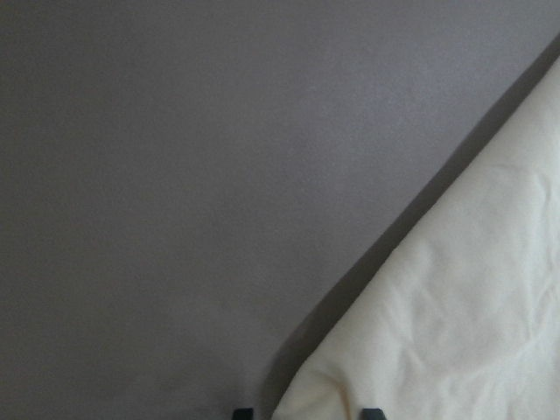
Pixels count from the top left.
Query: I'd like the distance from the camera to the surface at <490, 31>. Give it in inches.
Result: Estimated at 7.4in.
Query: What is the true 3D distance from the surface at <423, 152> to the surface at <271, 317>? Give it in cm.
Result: I'd say 9.7cm.
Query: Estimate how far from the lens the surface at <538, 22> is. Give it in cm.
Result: The camera is 20.1cm from the surface at <538, 22>.
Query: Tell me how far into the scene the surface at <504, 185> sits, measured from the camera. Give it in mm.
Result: It's about 195mm away.
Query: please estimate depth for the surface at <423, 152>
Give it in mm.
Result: 180mm from the camera.
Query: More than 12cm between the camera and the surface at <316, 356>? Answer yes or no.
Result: Yes.
